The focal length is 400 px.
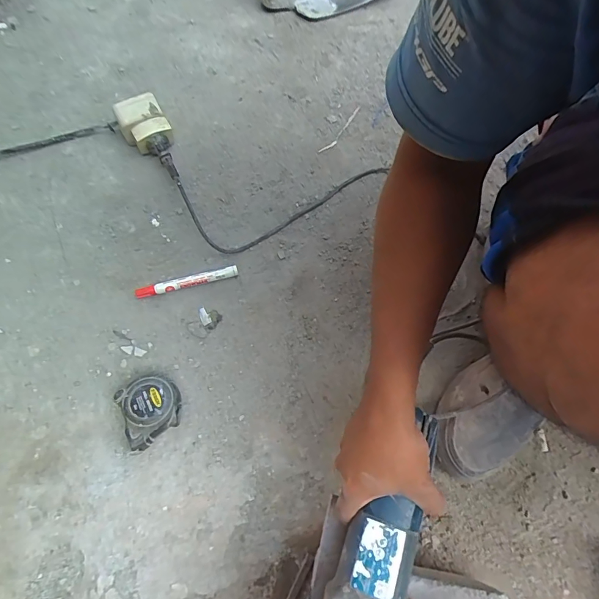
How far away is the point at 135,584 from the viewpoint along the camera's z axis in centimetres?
44.7

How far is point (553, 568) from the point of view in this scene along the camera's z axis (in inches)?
19.02

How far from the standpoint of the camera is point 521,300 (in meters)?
0.22

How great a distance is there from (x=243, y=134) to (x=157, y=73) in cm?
20.4

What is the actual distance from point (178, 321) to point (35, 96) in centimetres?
47.5

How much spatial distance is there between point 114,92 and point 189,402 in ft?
1.84

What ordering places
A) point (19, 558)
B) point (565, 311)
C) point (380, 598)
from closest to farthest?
point (565, 311), point (380, 598), point (19, 558)

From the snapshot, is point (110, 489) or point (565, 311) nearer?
point (565, 311)

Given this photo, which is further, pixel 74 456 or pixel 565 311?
pixel 74 456

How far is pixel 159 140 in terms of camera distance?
2.091 ft

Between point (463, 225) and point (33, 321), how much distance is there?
56.3 centimetres

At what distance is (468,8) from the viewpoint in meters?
0.22

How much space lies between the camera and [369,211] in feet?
2.20

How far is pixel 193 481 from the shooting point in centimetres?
49.4

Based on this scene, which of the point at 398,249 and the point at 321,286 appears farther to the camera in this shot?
the point at 321,286

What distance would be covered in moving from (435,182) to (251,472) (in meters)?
0.40

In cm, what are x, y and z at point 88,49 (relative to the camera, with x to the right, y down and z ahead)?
(-39.1, -46.5, 75.1)

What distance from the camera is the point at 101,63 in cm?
73.7

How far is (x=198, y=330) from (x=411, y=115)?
1.314 feet

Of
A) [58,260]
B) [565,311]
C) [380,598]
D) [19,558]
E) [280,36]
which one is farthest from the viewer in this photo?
[280,36]

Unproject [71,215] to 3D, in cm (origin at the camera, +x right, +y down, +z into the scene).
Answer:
(-34.9, -12.8, 61.8)

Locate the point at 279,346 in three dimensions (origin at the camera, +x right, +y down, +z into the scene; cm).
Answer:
(-2.9, 6.7, 57.5)

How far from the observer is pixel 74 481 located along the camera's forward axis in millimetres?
485
